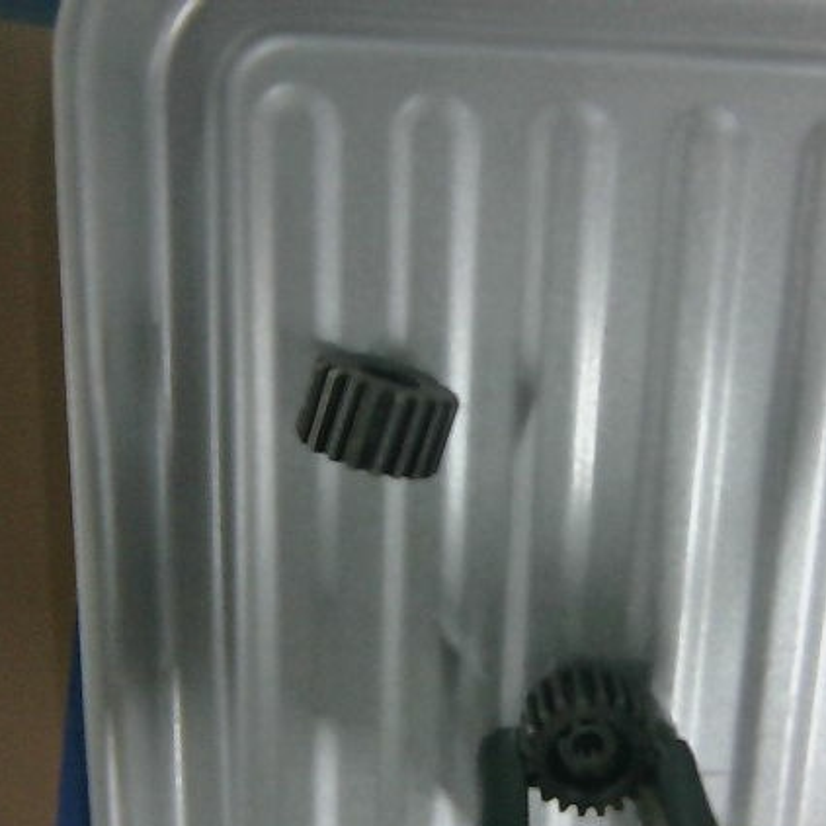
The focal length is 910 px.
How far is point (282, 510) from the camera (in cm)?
14.5
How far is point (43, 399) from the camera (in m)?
0.142
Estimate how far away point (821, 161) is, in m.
0.136
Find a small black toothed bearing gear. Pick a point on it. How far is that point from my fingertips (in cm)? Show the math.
Where the fingertips would meet: pixel (584, 795), depth ≈ 16.0 cm
Small black toothed bearing gear: pixel (584, 733), depth ≈ 14.6 cm
Forward = object depth - fingertip depth = 14.6 - 16.0 = -1.4 cm
Right of the fingertips ≈ -0.1 cm
Down from the fingertips ≈ -1.5 cm
Total distance = √(forward² + right² + down²) = √((-1.4)² + (-0.1)² + (-1.5)²) = 2.1 cm
